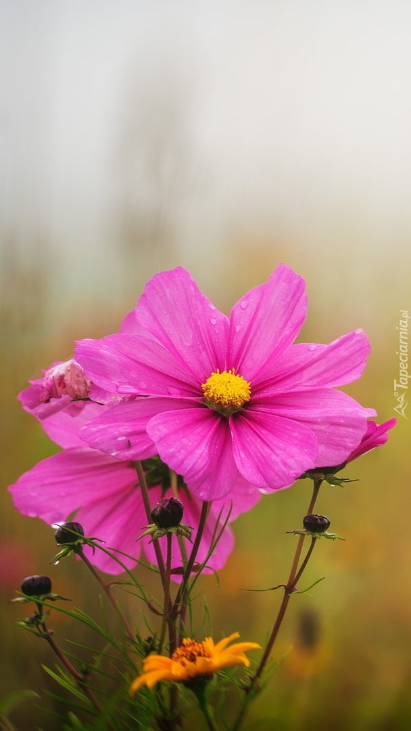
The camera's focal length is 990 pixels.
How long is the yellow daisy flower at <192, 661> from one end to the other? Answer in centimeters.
~3.1 cm
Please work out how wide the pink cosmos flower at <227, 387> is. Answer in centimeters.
~7.8 cm
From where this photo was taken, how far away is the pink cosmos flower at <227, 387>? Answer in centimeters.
~26.4 cm
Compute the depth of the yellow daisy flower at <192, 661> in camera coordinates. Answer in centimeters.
~23.6 cm
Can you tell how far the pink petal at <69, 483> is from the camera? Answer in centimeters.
~29.3 cm
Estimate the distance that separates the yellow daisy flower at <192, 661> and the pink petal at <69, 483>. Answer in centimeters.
~7.7 cm
